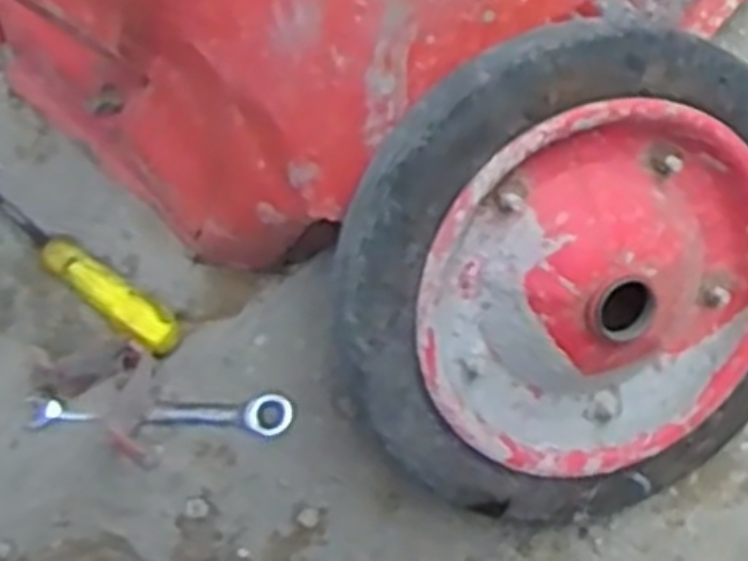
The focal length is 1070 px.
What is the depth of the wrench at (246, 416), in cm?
68.5
